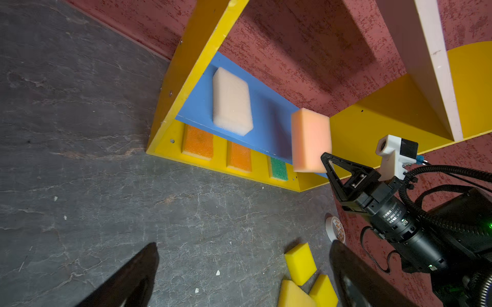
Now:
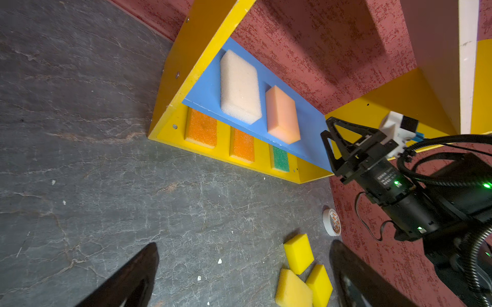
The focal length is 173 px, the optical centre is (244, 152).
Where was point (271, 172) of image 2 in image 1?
[269, 181]
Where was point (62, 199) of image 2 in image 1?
[63, 214]
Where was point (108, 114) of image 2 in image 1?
[108, 132]
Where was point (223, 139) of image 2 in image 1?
[219, 150]
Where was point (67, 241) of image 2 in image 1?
[66, 255]
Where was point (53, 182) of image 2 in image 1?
[55, 198]
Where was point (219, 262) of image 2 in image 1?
[217, 273]
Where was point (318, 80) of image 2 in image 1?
[312, 90]
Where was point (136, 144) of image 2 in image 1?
[135, 159]
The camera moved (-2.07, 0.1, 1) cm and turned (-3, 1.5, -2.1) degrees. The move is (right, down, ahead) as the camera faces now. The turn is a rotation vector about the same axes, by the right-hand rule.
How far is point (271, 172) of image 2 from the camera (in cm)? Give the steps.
In image 1: (269, 181)
Lens distortion: small
Corrected for the turn = (269, 181) rotated by (3, -1.5, 2.1) degrees = (263, 172)
Disparity in x = 263 - 271 = -8 px, too small to triangulate
Depth ≈ 52.8 cm
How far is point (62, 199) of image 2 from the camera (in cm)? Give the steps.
In image 1: (63, 214)
Lens distortion: small
Corrected for the turn = (63, 214) rotated by (3, -1.5, 2.1) degrees = (54, 199)
Disparity in x = 54 - 62 = -8 px, too small to triangulate
Depth ≈ 23.2 cm
